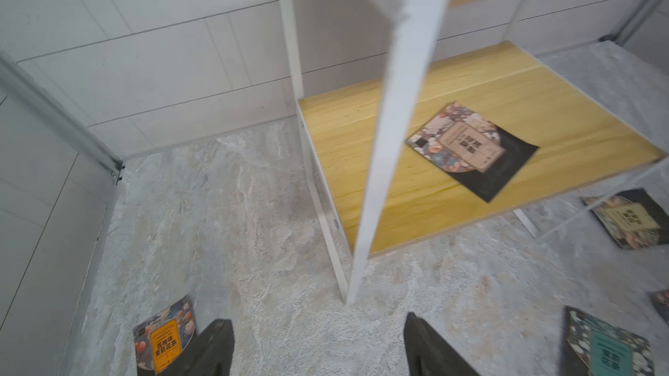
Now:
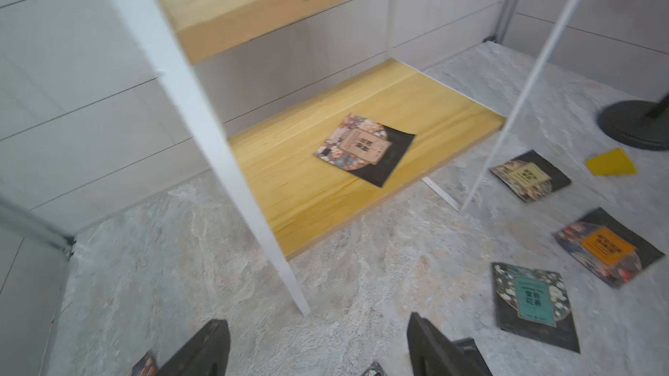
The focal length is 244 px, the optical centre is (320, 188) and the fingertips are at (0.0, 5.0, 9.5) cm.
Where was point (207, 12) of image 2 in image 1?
out of view
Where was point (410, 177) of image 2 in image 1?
[526, 198]
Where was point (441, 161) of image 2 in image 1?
[569, 187]
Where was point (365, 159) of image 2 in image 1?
[470, 162]
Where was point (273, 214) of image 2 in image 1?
[354, 202]
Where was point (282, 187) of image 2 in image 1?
[364, 172]
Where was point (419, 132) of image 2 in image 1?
[541, 144]
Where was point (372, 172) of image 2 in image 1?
[477, 181]
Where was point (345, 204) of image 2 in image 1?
[441, 212]
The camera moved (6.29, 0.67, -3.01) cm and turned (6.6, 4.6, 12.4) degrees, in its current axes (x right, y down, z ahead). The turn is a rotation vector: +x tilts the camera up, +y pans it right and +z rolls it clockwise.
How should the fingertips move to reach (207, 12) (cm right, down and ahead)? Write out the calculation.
Same point in image 1: out of view, so can't triangulate
Depth: about 9.2 cm
Right of the camera: about -4.3 cm
Down from the camera: about -6.2 cm
From the fingertips = (right, down, depth) - fingertips = (-4.3, -6.2, 9.2) - (0.0, 5.0, 9.5) = (-4.3, -11.2, -0.3) cm
Between the fingers? no
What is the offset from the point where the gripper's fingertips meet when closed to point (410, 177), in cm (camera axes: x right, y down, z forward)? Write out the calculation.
Same point in image 1: (526, 198)
Lens distortion: small
Corrected for the turn = (526, 198) rotated by (-6.6, -4.6, -12.4) degrees = (495, 185)
Parallax in x = 495 - 410 = 85 px
Pixels from centre = 495 - 320 = 175 px
Depth = (focal length * move right - pixels from centre * move ahead) / parallax = (244 * 6.29 - 175 * (-3.01)) / 85 = (1534.76 - (-526.75)) / 85 = 2061.51 / 85 = 24.3 cm
Right of the camera = (x - centre x) * depth / focal length = (410 - 320) * 24.3 / 244 = 9.0 cm
Down from the camera = (y - centre y) * depth / focal length = (177 - 188) * 24.3 / 244 = -1.1 cm
From the fingertips = (right, down, depth) - fingertips = (9.0, -1.1, 24.3) - (0.0, 5.0, 9.5) = (9.0, -6.1, 14.8) cm
Between the fingers? no
